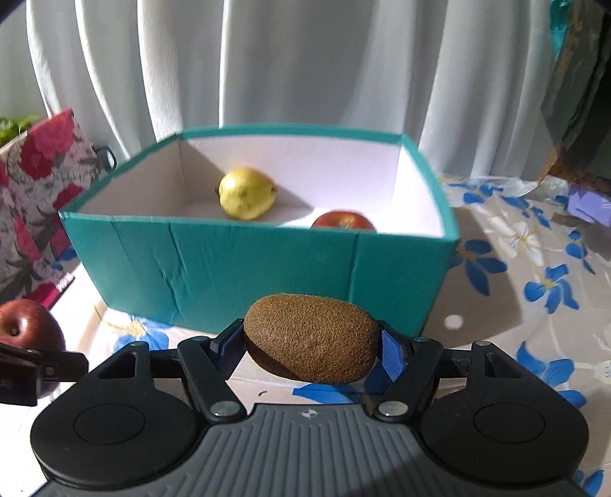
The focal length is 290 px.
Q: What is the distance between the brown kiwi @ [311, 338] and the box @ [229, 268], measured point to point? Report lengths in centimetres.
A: 7.2 cm.
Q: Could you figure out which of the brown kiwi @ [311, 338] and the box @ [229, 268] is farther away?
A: The box.
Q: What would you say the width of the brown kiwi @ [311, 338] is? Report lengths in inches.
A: 1.5 in.
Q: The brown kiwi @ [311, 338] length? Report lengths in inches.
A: 2.3 in.
